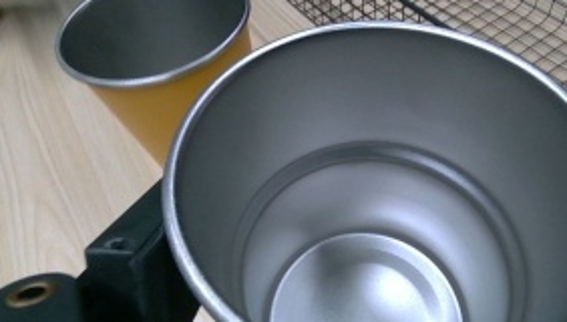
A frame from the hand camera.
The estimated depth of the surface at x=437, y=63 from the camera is 9.1 centimeters.
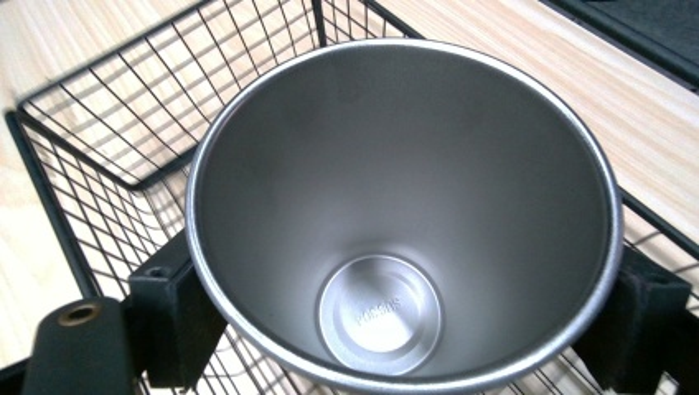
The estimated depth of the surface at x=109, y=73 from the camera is 25.4 centimeters.
